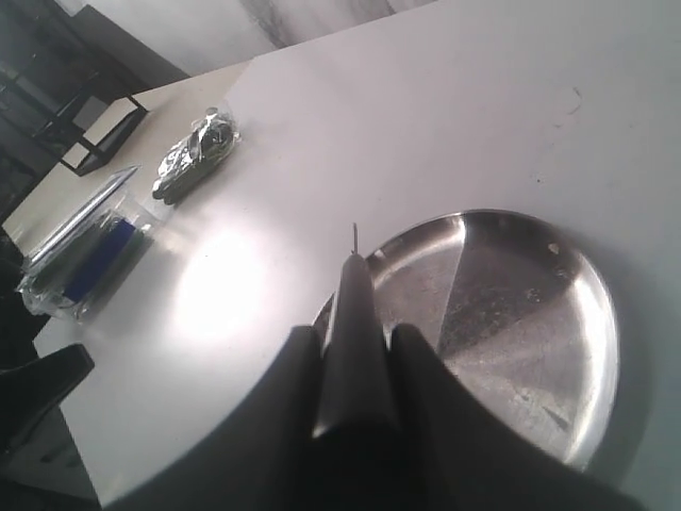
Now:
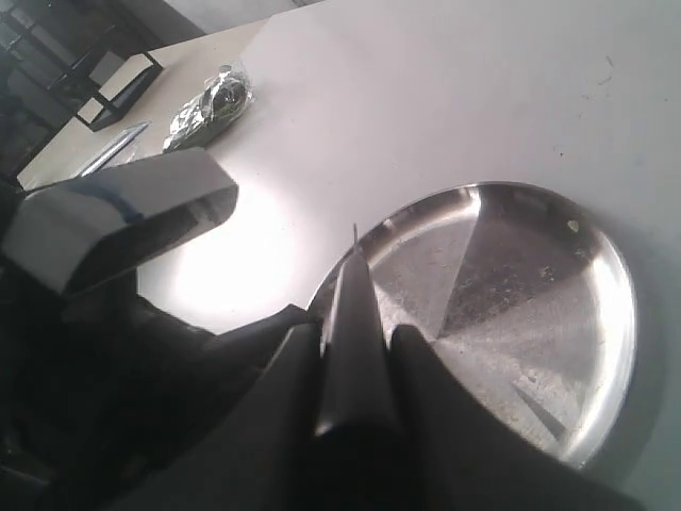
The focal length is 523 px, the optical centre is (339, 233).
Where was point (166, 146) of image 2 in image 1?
[156, 188]
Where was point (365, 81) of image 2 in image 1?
[348, 118]
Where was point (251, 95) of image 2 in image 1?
[238, 135]
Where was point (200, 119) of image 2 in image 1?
[189, 161]
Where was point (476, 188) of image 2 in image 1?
[461, 217]
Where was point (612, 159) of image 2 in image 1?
[585, 184]
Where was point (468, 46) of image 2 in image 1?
[445, 82]
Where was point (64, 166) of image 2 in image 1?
[51, 213]
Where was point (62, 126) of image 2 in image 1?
[47, 171]
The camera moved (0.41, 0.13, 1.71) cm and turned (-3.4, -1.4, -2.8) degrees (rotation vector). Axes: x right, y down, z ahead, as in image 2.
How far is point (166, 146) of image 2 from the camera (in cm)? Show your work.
Same point in image 1: (156, 188)
Lens distortion: small
Without the rotation = (156, 188) rotated by (3.4, 1.4, 2.8) degrees = (172, 148)
Parallax in x = 172 - 166 = 6 px, too small to triangulate
Depth by eye ≈ 99.3 cm
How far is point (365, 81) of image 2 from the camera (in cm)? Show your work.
Same point in image 1: (348, 118)
Lens distortion: small
Without the rotation = (348, 118) rotated by (3.4, 1.4, 2.8) degrees = (367, 86)
Parallax in y = 86 - 81 = 5 px, too small to triangulate
Depth by eye ≈ 71.9 cm
